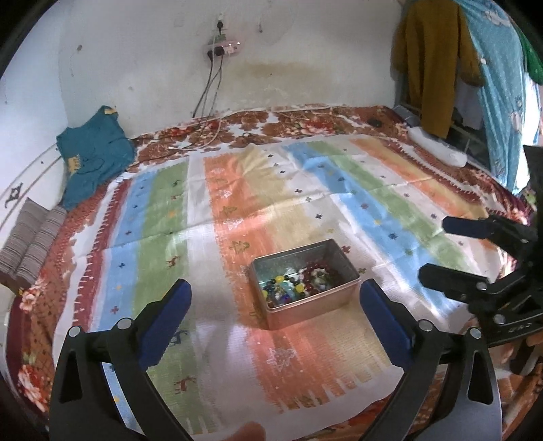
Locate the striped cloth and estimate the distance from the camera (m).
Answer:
(237, 210), 0.491 m

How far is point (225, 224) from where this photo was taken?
0.439 metres

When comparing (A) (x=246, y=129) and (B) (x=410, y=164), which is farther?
(A) (x=246, y=129)

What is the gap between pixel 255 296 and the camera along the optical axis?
32.1 centimetres

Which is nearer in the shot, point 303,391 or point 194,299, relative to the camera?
point 303,391

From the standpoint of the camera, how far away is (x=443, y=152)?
75.6 cm

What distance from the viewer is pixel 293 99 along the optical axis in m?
1.024

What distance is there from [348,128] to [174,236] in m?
0.962

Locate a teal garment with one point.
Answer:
(93, 152)

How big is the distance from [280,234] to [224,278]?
15.3cm

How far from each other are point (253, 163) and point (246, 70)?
62.2cm

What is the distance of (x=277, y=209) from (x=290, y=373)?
34.8 centimetres

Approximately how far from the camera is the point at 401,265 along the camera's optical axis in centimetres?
34.9

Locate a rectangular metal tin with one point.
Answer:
[342, 285]

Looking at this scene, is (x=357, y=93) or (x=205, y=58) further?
(x=357, y=93)

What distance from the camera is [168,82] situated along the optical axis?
77.5 cm

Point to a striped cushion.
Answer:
(30, 234)

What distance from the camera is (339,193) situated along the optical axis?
20.38 inches

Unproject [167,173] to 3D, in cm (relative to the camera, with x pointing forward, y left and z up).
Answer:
(64.3, 37.6, 17.7)

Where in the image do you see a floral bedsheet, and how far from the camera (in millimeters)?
(305, 126), 944 millimeters

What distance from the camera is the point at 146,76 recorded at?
70.7 centimetres

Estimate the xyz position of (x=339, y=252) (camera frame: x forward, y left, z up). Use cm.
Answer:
(31.4, -10.1, -4.4)
